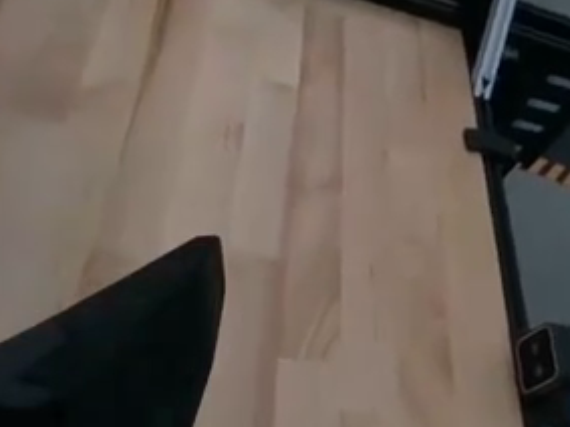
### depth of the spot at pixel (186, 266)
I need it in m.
approx. 0.094 meters

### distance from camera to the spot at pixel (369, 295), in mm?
approx. 526 millimeters

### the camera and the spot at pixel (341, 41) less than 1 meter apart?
yes

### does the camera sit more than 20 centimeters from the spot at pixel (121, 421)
no

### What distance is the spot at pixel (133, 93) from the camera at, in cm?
approx. 57.2 centimeters

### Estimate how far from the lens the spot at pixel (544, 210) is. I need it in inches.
approx. 76.3 inches

